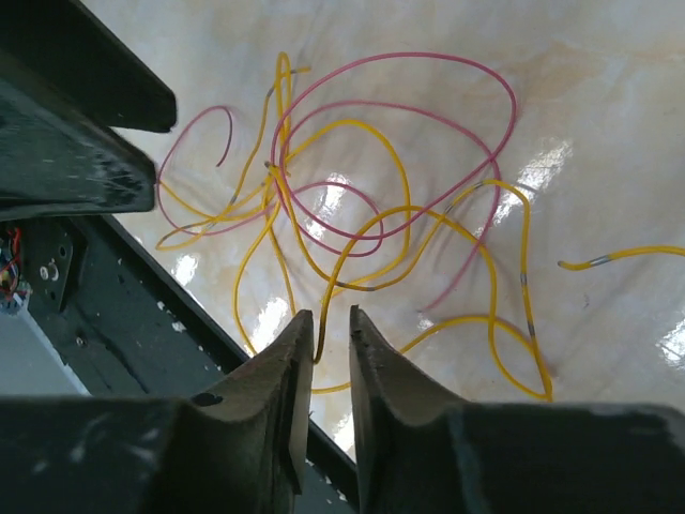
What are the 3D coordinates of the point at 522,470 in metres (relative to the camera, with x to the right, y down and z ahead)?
(0.013, 0.015, 0.031)

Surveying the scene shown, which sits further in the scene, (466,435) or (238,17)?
(238,17)

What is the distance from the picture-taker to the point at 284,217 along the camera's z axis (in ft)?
0.64

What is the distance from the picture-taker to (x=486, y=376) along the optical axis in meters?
0.16

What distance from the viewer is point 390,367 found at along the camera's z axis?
0.09 m

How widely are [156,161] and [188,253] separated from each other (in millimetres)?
55

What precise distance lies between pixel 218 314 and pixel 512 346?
0.15 m

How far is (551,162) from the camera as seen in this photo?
13.6cm

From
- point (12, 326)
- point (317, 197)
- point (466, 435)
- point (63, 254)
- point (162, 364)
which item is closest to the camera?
point (466, 435)

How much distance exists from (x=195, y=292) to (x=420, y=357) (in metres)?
0.13

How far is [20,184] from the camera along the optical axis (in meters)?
0.10

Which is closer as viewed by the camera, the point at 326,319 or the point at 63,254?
the point at 326,319

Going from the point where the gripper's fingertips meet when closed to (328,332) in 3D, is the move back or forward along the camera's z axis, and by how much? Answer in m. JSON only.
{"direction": "forward", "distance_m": 0.045}

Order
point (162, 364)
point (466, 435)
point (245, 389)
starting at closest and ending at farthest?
1. point (466, 435)
2. point (245, 389)
3. point (162, 364)

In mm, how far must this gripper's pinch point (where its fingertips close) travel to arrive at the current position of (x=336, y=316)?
41

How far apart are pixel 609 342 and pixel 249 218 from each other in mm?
158

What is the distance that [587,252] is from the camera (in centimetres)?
13.5

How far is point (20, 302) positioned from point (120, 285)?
0.14 metres

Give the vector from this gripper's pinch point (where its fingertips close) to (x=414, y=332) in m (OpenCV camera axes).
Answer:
(0.033, 0.009, 0.023)

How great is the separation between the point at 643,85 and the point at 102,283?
302 millimetres

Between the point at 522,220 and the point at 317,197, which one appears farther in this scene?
the point at 317,197

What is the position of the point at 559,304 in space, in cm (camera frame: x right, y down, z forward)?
(7.4, 1.5, 14.2)

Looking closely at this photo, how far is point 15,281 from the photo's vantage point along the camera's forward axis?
32.7 centimetres

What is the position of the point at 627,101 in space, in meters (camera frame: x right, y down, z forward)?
(0.085, -0.047, 0.123)

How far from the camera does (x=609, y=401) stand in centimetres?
13.9

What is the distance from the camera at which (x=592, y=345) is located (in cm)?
13.9

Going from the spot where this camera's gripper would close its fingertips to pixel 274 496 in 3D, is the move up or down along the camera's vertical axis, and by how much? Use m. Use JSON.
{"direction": "down", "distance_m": 0.017}
